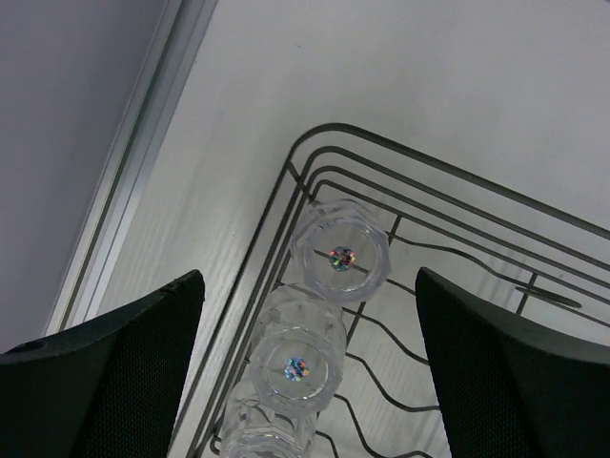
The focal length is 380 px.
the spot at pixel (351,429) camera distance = 28.7 centimeters
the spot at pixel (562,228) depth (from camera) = 28.6 centimeters
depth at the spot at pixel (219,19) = 27.2 centimeters
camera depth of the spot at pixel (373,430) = 28.8 centimeters
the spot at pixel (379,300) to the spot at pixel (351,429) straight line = 10.4 centimeters
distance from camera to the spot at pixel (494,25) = 28.1 centimeters
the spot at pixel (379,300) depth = 28.2 centimeters
